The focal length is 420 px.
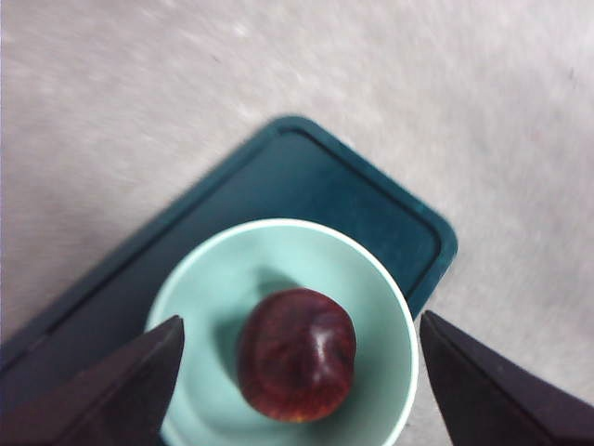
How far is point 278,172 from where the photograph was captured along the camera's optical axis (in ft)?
0.982

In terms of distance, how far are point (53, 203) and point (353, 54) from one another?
0.863 feet

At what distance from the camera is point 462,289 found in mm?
284

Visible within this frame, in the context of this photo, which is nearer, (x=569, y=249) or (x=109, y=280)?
(x=109, y=280)

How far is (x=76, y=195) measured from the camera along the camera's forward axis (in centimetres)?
27.0

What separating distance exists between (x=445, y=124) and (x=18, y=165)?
31.4 cm

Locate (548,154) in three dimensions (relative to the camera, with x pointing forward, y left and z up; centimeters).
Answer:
(35.3, -20.4, 5.7)

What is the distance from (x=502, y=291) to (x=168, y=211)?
229mm

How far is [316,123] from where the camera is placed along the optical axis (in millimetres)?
328

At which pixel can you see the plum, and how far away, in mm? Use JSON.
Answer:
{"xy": [297, 367], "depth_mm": 189}

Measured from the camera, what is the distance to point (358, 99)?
34.6 cm

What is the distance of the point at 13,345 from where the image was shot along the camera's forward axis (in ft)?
0.730

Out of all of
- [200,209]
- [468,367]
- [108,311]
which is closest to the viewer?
[468,367]

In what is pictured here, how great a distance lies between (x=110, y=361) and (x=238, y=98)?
266 mm

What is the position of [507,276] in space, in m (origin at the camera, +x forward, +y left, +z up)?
(0.294, -0.141, -0.037)

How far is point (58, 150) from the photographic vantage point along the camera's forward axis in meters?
0.282

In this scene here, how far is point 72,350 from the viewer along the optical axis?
227 mm

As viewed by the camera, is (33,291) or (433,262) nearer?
(33,291)

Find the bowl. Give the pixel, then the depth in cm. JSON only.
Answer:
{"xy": [372, 307], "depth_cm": 22.3}
